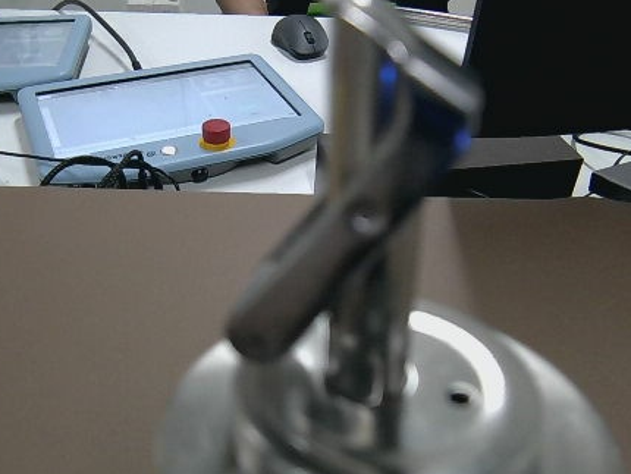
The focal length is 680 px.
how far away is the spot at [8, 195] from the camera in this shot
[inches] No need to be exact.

about 18in

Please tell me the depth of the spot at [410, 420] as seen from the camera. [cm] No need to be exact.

about 14cm

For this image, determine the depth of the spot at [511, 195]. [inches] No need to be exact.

about 25in

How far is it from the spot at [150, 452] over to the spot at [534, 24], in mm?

about 361mm

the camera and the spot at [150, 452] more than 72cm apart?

no

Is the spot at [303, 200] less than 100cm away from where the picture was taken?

yes

